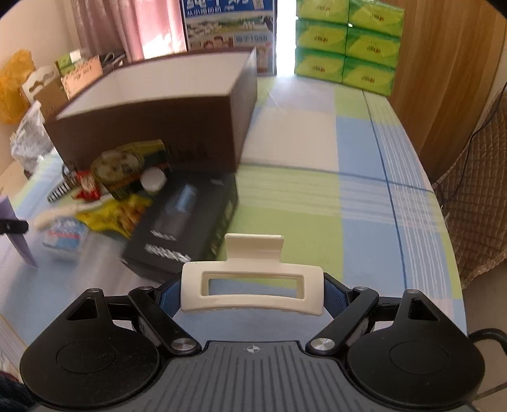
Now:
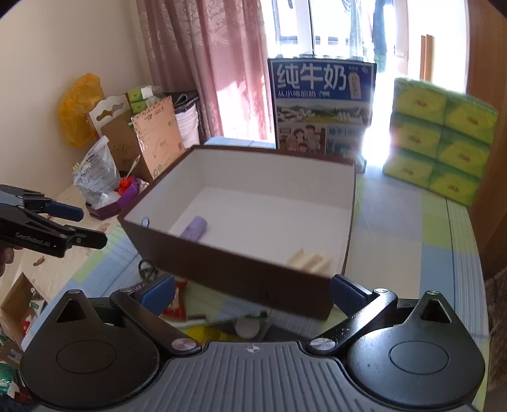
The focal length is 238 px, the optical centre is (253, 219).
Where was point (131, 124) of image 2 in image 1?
[62, 87]
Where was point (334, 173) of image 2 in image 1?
[237, 62]
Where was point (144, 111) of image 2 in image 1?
[73, 71]
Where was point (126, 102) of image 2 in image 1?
[56, 70]
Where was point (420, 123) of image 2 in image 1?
[324, 24]
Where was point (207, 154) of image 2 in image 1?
[124, 72]
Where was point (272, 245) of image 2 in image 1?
hidden
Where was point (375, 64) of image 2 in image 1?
out of view
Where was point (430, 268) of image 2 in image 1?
[348, 132]
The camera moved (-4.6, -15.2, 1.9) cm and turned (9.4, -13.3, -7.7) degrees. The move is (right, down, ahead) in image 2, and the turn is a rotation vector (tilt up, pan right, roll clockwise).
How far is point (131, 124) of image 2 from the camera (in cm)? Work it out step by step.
Same point in image 1: (62, 87)
Lens distortion: too large to triangulate
Depth by eye ≈ 100.7 cm
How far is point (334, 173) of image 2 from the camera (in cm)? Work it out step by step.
Same point in image 1: (237, 62)
Lens distortion: too large to triangulate
Depth by eye ≈ 40.9 cm
